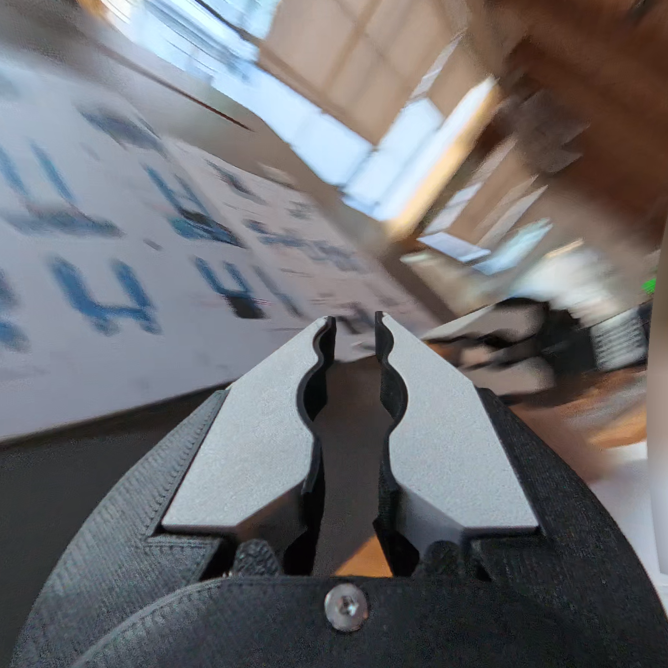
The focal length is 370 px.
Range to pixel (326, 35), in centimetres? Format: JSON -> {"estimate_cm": 374.3}
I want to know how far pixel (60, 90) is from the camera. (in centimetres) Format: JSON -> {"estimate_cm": 27.1}
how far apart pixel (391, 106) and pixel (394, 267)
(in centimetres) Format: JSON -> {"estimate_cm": 522.2}
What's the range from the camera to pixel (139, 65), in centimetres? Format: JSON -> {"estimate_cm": 51.1}
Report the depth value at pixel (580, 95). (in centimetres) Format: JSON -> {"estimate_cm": 480.6}
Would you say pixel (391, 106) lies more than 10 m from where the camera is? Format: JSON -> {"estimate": false}
